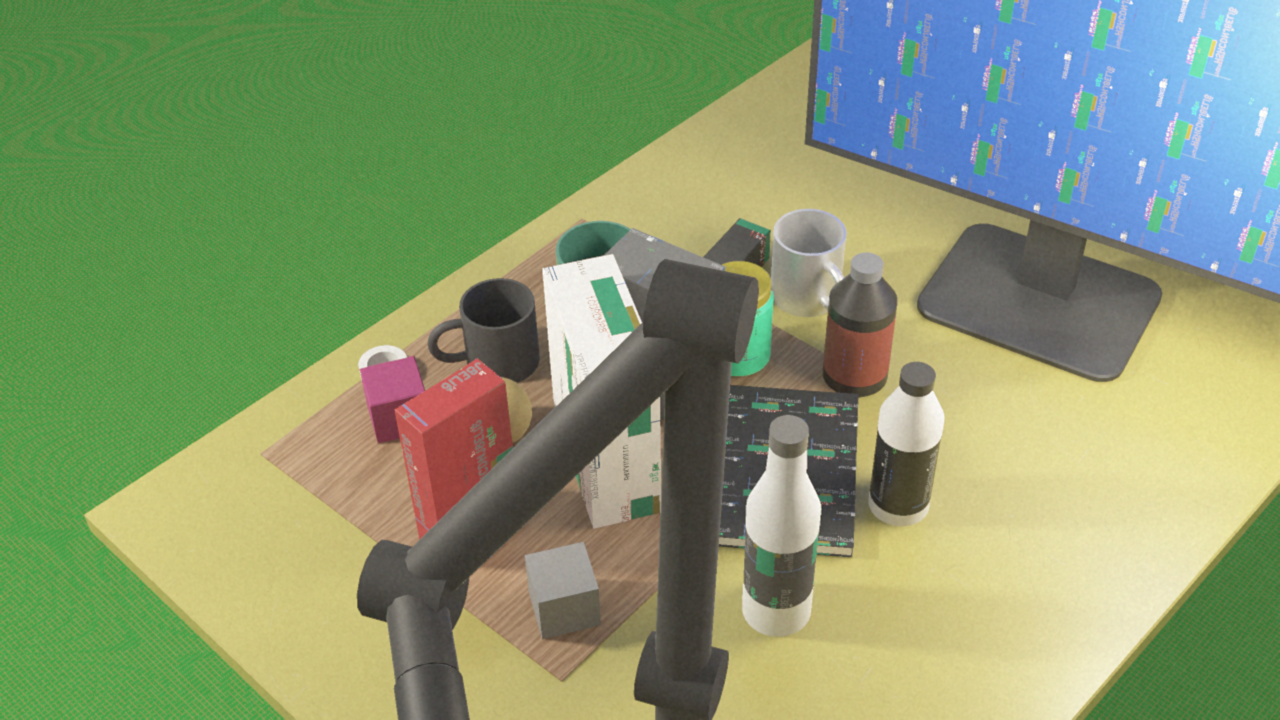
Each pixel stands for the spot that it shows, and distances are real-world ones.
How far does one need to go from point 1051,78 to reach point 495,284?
570 millimetres

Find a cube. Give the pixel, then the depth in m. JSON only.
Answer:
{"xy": [390, 393], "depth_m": 1.482}

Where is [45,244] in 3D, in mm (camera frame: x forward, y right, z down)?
(3154, -1201, -233)

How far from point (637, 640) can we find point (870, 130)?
594 mm

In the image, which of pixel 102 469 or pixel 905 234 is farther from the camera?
pixel 102 469

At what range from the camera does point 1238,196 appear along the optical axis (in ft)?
4.68

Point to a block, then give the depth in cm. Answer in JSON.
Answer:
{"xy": [563, 590], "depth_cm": 131.6}

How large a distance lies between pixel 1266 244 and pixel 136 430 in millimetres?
2009

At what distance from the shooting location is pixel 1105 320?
160.0cm

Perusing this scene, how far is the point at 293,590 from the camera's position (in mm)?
1389

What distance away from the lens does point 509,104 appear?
11.365ft

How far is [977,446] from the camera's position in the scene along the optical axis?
1495 millimetres

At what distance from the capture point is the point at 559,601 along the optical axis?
4.312ft

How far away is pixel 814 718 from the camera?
1.29 m

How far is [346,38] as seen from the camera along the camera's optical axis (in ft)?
12.02

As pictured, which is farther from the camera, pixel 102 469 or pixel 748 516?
pixel 102 469

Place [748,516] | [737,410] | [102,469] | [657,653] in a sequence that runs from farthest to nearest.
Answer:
1. [102,469]
2. [737,410]
3. [748,516]
4. [657,653]

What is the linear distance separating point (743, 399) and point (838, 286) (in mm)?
144

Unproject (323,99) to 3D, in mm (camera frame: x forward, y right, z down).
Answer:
(3492, -708, -583)
